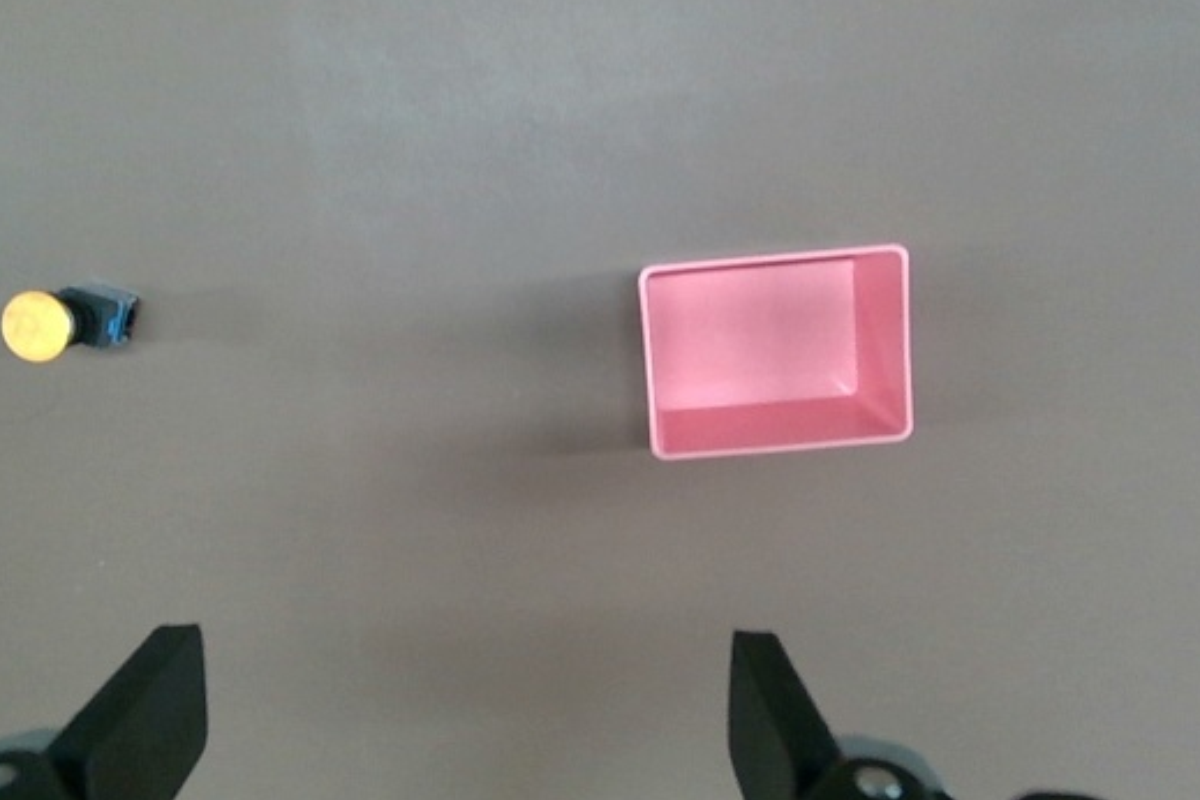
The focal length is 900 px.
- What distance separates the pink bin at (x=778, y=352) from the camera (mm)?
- Measured from the camera, the pink bin at (x=778, y=352) is 556 millimetres away.
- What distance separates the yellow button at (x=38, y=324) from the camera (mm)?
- Measured from the camera, the yellow button at (x=38, y=324) is 489 millimetres away.
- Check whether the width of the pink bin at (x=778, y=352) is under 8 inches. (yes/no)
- yes
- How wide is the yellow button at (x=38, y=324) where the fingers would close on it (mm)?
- Measured across, the yellow button at (x=38, y=324) comes to 39 millimetres.
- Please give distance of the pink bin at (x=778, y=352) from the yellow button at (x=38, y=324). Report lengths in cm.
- The estimated distance from the yellow button at (x=38, y=324) to the pink bin at (x=778, y=352) is 43.0 centimetres.
